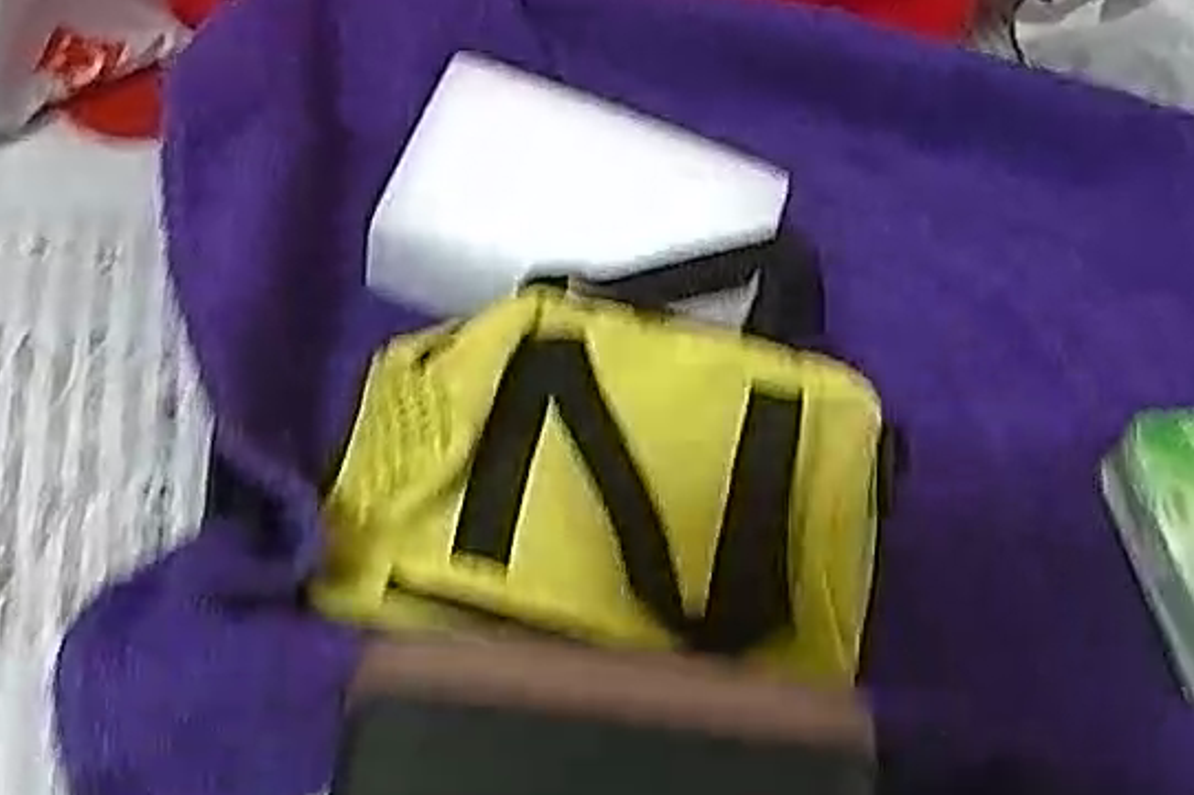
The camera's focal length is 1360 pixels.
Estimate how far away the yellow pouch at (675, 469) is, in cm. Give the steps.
Physical size ≈ 9.9 cm
Edges: (356, 429), (882, 495)
Size in the image = √((882 − 356)² + (495 − 429)²) = 530 px
Distance from the camera = focal length × physical size / size in the image = 1360 × 9.9 / 530 = 25.4 cm
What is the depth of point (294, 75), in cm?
28.5
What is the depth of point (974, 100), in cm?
35.8
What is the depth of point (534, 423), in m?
0.259
